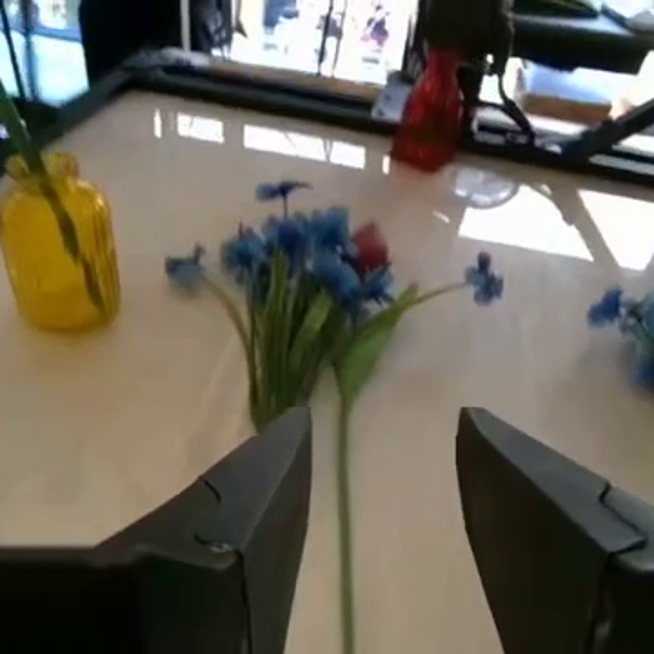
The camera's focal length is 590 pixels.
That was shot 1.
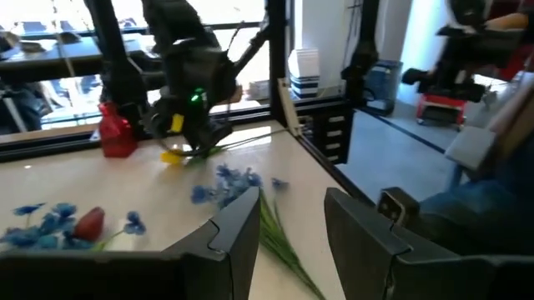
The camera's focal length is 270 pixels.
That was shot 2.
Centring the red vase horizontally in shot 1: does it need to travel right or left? Left.
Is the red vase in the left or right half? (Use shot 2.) Left.
